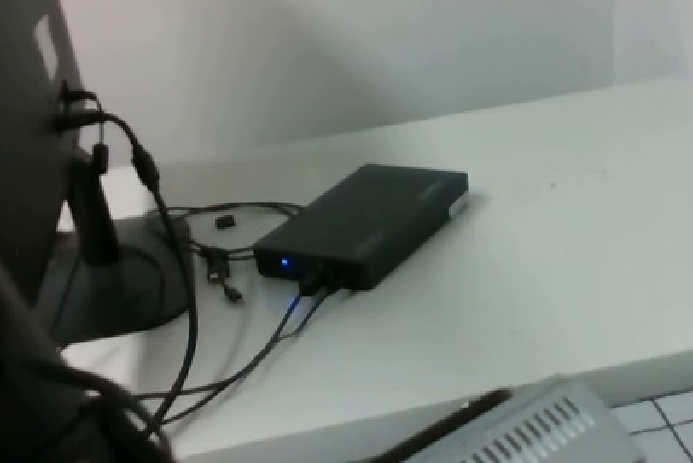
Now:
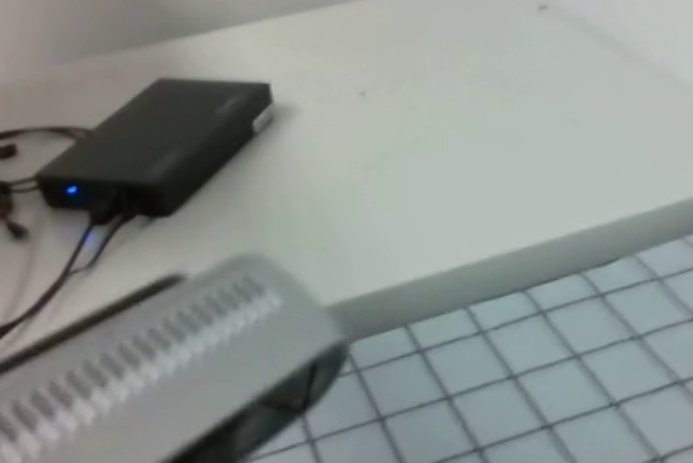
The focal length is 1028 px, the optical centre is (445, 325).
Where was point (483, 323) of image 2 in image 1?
[671, 417]
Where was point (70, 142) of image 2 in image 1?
[284, 218]
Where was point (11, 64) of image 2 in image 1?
[227, 142]
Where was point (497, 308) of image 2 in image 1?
[684, 403]
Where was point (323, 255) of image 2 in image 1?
[513, 338]
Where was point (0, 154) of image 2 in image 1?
[220, 224]
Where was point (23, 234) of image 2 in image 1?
[238, 299]
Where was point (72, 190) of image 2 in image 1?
[284, 262]
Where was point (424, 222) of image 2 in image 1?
[611, 314]
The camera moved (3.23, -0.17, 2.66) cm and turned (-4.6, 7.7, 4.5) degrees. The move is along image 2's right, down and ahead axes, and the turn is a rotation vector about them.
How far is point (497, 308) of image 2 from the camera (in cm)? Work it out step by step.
Match in image 1: (684, 403)
Lens distortion: small
Corrected for the turn = (684, 403) rotated by (4.6, -7.7, -4.5) degrees = (544, 306)
Shift in x = 544 − 497 = 47 px
Pixels from centre = 544 − 445 = 99 px
Depth = (focal length × move right − pixels from centre × move ahead) ÷ shift = (1028 × 3.23 − 99 × 2.66) ÷ 47 = (3320.44 − 263.34) ÷ 47 = 3057.1 ÷ 47 = 65.0 cm
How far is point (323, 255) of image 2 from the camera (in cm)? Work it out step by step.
Match in image 1: (513, 338)
Lens distortion: small
Corrected for the turn = (513, 338) rotated by (4.6, -7.7, -4.5) degrees = (372, 255)
Shift in x = 372 − 323 = 49 px
Pixels from centre = 372 − 445 = -73 px
Depth = (focal length × move right − pixels from centre × move ahead) ÷ shift = (1028 × 3.23 − (-73) × 2.66) ÷ 49 = (3320.44 − (-194.18)) ÷ 49 = 3514.62 ÷ 49 = 71.7 cm
